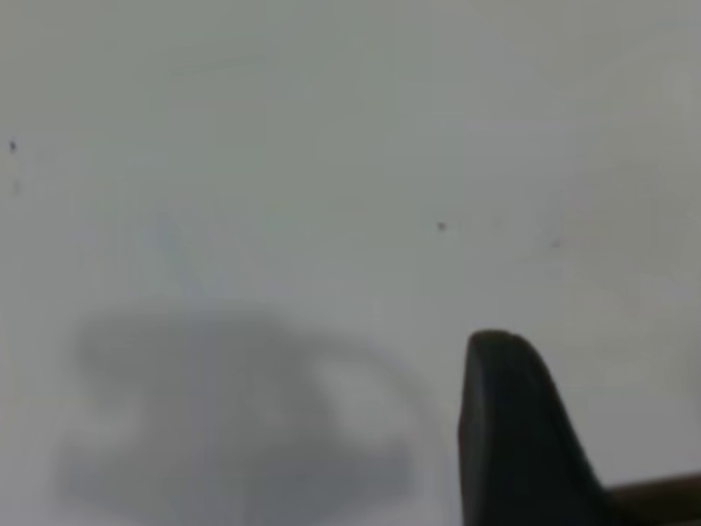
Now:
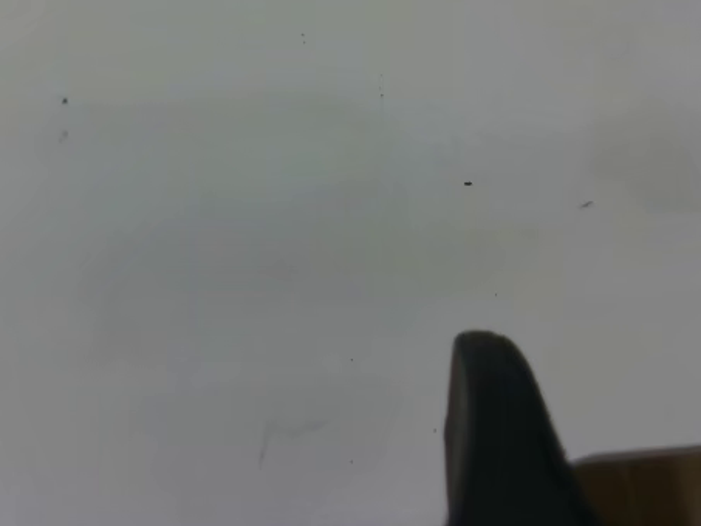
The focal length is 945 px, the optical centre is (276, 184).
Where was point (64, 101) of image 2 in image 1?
[7, 143]
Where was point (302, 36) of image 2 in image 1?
[260, 54]
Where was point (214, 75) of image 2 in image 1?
[168, 106]
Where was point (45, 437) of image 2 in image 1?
[36, 514]
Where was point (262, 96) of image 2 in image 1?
[221, 131]
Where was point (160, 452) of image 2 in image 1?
[148, 522]
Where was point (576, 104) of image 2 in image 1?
[547, 129]
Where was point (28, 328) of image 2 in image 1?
[4, 404]
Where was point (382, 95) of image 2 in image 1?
[348, 125]
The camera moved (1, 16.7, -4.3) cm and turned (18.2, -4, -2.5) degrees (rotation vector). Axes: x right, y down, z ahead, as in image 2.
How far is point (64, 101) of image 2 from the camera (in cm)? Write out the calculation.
Match in image 1: (7, 143)
Lens distortion: small
Without the rotation = (7, 143) rotated by (-18.2, 4, 2.5) degrees = (65, 437)
Disparity in y = 437 - 101 = 336 px
Pixels from centre = 437 - 184 = 253 px
Depth = (focal length * move down - pixels from centre * move ahead) / disparity = (945 * 16.7 - 253 * (-4.3)) / 336 = (15781.5 - (-1087.9)) / 336 = 16869.4 / 336 = 50.2 cm
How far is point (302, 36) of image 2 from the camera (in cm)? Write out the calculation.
Match in image 1: (260, 54)
Lens distortion: small
Without the rotation = (260, 54) rotated by (-18.2, 4, 2.5) degrees = (326, 358)
Disparity in y = 358 - 36 = 322 px
Pixels from centre = 358 - 184 = 174 px
Depth = (focal length * move down - pixels from centre * move ahead) / disparity = (945 * 16.7 - 174 * (-4.3)) / 322 = (15781.5 - (-748.2)) / 322 = 16529.7 / 322 = 51.3 cm
